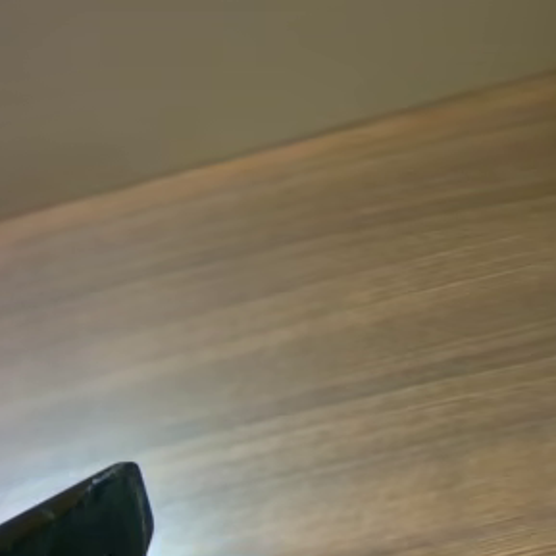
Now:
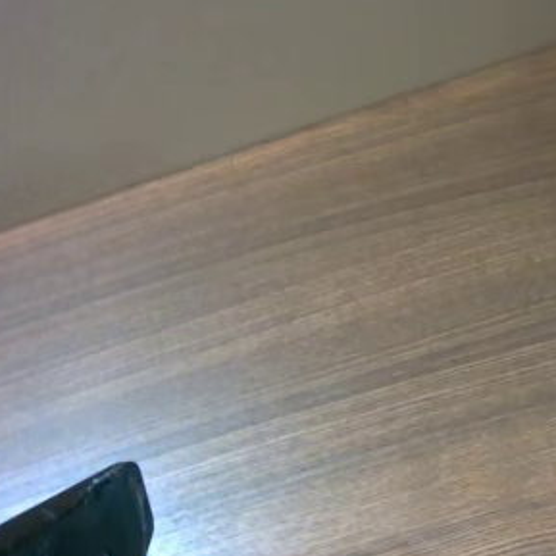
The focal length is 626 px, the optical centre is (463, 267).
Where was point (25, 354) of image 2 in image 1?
[57, 332]
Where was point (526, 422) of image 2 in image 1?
[554, 431]
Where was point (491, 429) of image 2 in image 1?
[519, 436]
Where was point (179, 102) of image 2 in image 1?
[228, 93]
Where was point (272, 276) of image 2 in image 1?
[306, 270]
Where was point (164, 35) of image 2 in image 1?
[222, 26]
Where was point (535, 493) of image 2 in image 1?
out of view
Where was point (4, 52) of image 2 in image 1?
[67, 32]
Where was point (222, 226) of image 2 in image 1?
[259, 217]
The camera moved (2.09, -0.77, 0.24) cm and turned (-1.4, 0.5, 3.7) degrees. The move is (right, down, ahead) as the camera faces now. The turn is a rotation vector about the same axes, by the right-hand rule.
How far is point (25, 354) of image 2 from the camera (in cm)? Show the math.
In image 1: (57, 332)
Lens distortion: small
With the camera's turn undone = (57, 332) rotated by (1.4, -0.5, -3.7) degrees = (55, 343)
Parallax in x = 55 − 25 = 30 px
Pixels from centre = 55 − 463 = -408 px
Depth = (focal length × move right − pixels from centre × move ahead) ÷ parallax = (626 × 2.09 − (-408) × 0.24) ÷ 30 = (1308.34 − (-97.92)) ÷ 30 = 1406.26 ÷ 30 = 46.9 cm
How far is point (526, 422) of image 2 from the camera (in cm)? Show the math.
In image 1: (554, 431)
Lens distortion: small
With the camera's turn undone = (554, 431) rotated by (1.4, -0.5, -3.7) degrees = (558, 409)
Parallax in x = 558 − 526 = 32 px
Pixels from centre = 558 − 463 = 95 px
Depth = (focal length × move right − pixels from centre × move ahead) ÷ parallax = (626 × 2.09 − 95 × 0.24) ÷ 32 = (1308.34 − 22.8) ÷ 32 = 1285.54 ÷ 32 = 40.2 cm
